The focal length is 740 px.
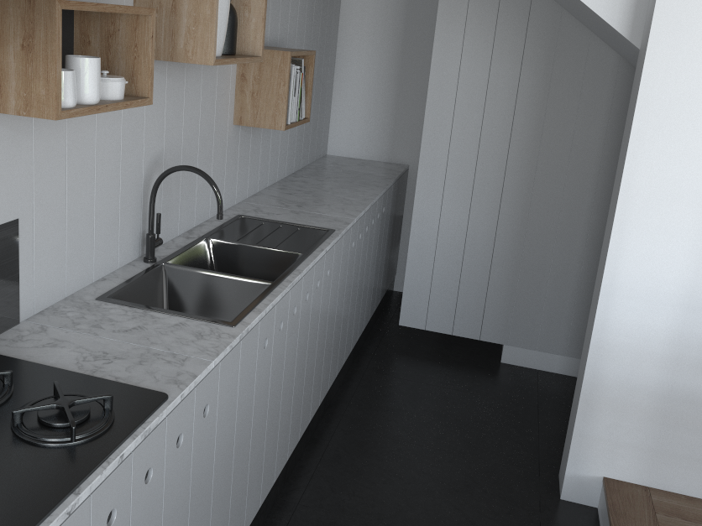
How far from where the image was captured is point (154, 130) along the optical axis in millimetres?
2558

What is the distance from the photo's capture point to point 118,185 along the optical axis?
7.81 feet

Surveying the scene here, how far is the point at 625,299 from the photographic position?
9.20ft

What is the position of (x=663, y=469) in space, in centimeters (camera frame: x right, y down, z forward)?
(118, 77, 295)

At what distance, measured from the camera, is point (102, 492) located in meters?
1.42

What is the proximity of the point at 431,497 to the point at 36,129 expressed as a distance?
6.64 feet

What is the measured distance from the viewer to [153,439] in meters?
1.62

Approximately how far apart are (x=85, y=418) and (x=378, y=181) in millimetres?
2977

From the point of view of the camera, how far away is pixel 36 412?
1.55m

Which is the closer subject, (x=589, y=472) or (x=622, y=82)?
(x=589, y=472)

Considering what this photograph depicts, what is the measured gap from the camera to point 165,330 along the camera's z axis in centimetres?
205

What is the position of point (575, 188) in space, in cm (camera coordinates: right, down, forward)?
(115, -39, 390)

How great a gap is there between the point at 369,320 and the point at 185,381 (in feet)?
8.46

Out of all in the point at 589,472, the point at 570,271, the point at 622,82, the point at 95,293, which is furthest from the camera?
the point at 570,271

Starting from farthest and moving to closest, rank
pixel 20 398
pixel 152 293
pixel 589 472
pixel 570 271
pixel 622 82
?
pixel 570 271, pixel 622 82, pixel 589 472, pixel 152 293, pixel 20 398

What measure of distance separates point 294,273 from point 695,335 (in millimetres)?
1461

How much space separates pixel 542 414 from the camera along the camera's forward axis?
3.74 meters

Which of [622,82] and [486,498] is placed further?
[622,82]

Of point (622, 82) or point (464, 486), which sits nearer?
point (464, 486)

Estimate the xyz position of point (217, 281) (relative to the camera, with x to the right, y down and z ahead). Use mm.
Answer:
(-456, 63, 2526)

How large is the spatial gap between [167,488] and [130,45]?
1.15 m

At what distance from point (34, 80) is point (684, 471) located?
8.70 ft

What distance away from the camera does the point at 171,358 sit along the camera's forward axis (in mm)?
1894
